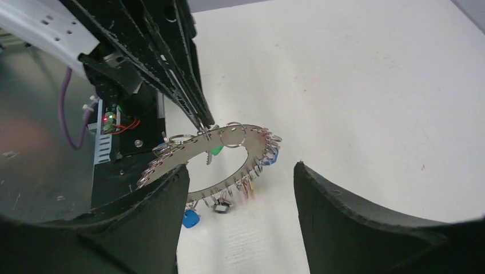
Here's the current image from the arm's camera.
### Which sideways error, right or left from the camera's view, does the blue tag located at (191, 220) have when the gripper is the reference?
Left.

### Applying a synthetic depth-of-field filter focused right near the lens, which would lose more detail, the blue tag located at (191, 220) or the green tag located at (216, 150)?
The blue tag.

